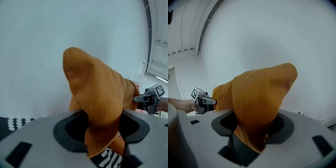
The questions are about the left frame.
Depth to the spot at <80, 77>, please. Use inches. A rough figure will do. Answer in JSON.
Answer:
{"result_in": 4}
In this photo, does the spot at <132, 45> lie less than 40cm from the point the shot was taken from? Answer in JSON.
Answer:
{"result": false}
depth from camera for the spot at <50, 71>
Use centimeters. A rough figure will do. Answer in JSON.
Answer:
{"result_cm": 30}
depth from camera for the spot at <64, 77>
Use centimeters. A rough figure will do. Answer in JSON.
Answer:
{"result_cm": 35}
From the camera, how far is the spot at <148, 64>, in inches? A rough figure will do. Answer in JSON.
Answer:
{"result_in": 84}
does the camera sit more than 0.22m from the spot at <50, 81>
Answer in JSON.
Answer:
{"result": true}
